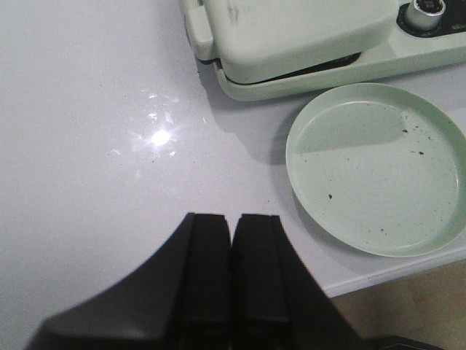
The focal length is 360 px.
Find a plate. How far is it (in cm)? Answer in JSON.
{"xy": [376, 157], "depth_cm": 38.1}
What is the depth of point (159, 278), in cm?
8.0
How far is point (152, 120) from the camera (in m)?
0.405
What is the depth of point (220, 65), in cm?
35.7
